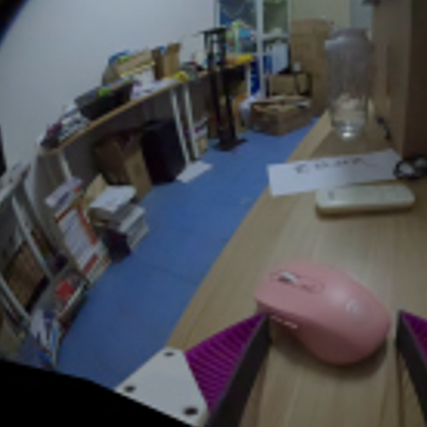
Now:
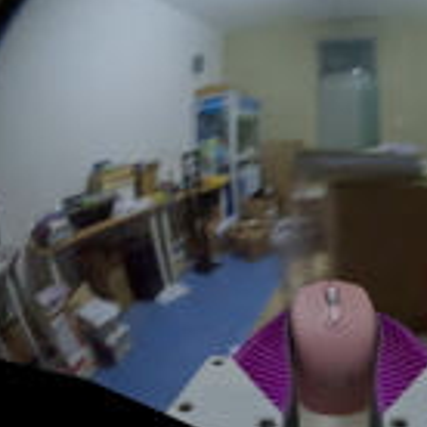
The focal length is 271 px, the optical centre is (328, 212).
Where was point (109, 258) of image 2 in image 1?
[126, 143]
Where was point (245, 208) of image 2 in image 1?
[272, 85]
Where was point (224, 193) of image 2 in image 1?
[250, 70]
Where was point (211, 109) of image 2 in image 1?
out of view
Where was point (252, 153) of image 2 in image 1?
[279, 32]
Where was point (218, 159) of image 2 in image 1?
[243, 38]
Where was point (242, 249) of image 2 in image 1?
[269, 122]
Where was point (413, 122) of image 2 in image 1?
out of view
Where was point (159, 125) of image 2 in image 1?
[179, 13]
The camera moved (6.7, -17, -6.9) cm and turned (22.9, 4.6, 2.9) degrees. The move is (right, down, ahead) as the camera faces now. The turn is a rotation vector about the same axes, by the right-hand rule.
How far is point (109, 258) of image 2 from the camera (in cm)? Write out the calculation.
In image 1: (126, 143)
Lens distortion: too large to triangulate
Depth by eye ~ 148.5 cm
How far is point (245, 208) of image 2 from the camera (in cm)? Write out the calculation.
In image 1: (272, 85)
Lens distortion: too large to triangulate
Depth by eye ~ 318.0 cm
